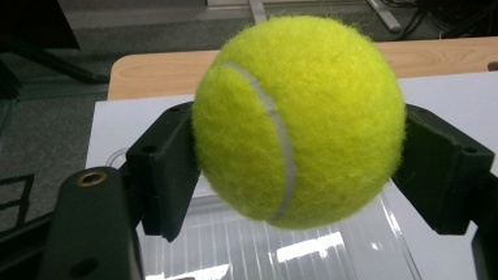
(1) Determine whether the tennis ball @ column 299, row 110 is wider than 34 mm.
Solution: Yes
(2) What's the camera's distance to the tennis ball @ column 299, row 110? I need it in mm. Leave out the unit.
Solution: 73
